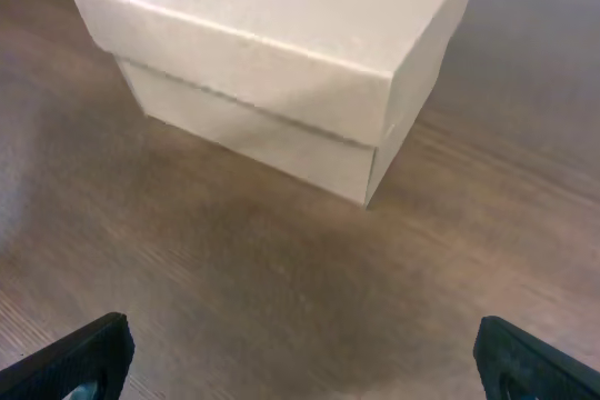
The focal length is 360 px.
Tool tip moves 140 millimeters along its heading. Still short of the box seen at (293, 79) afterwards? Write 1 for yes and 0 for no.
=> 0
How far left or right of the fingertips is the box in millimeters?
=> Left: 6 millimeters.
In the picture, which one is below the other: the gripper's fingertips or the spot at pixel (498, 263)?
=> The gripper's fingertips.
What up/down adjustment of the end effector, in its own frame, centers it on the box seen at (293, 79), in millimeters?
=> Up: 52 millimeters.
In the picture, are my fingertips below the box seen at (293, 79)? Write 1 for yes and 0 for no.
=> 1.
